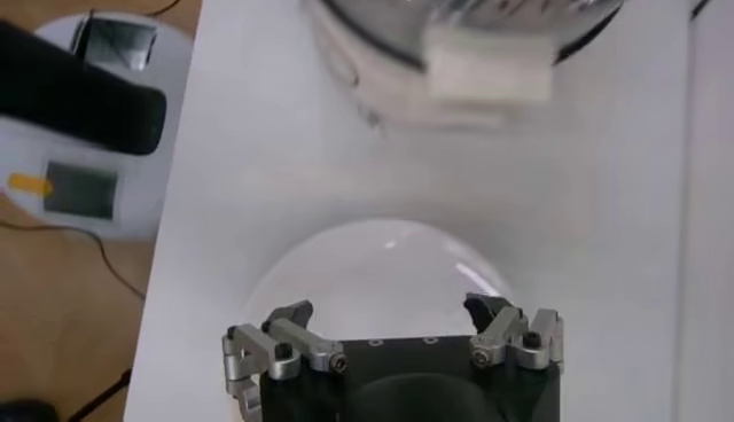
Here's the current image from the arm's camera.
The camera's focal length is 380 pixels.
> Give me the range from the camera to pixel x=613, y=218. Use mm.
about 443 mm
> Give me the range from the camera to pixel x=403, y=250. Use mm.
about 410 mm
> Give me the range from the camera to pixel x=463, y=130. Use mm.
about 443 mm
> Give me the range from the camera to pixel x=576, y=382. Use mm.
about 422 mm
> Give me the range from the camera to pixel x=280, y=72. Use mm.
about 435 mm
> Give me the range from the camera to pixel x=235, y=157. Use mm.
about 419 mm
